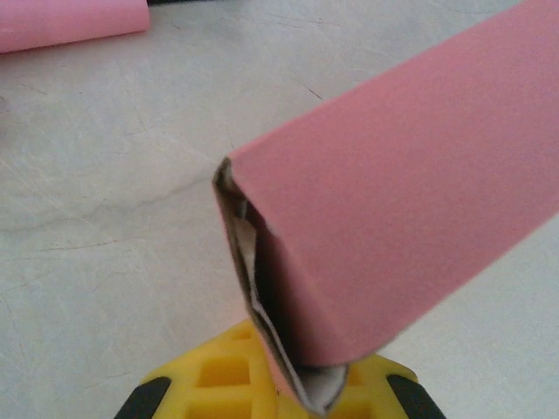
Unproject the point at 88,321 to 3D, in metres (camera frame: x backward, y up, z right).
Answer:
(-0.143, -0.047, -0.078)

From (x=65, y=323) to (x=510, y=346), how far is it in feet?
0.701

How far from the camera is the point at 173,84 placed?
0.188 metres

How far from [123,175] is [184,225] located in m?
0.039

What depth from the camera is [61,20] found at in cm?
16.6

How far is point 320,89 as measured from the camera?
207 mm

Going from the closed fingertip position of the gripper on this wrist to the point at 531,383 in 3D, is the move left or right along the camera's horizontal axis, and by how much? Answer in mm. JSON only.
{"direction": "right", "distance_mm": 129}

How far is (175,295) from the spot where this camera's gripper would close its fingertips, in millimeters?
75

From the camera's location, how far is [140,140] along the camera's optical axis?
0.173 m

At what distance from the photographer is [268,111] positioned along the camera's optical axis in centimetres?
19.5

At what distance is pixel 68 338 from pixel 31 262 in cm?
3.7

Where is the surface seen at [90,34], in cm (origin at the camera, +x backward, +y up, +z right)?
(-17.7, 9.2, -9.6)

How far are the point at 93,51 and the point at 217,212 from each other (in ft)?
0.374

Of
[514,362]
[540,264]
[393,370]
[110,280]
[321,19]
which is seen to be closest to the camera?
[393,370]

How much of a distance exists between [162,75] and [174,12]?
4.7 centimetres

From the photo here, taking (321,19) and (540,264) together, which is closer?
(540,264)

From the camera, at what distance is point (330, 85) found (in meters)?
0.210

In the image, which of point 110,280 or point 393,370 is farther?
point 110,280

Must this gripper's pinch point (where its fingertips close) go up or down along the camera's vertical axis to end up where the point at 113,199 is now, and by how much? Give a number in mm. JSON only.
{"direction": "up", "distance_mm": 40}

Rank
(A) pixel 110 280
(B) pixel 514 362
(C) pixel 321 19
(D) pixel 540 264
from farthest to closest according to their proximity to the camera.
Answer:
(C) pixel 321 19 → (D) pixel 540 264 → (B) pixel 514 362 → (A) pixel 110 280

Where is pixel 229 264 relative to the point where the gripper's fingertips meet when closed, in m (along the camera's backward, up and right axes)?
(-0.069, 0.010, -0.022)

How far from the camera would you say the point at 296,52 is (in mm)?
213

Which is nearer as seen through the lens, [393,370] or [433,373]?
[393,370]

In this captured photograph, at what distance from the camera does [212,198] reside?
0.561 feet

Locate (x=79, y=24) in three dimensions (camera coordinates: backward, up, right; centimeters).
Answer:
(-17.1, 9.4, -9.8)

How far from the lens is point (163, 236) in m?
0.160

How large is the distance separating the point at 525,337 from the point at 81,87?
0.879ft
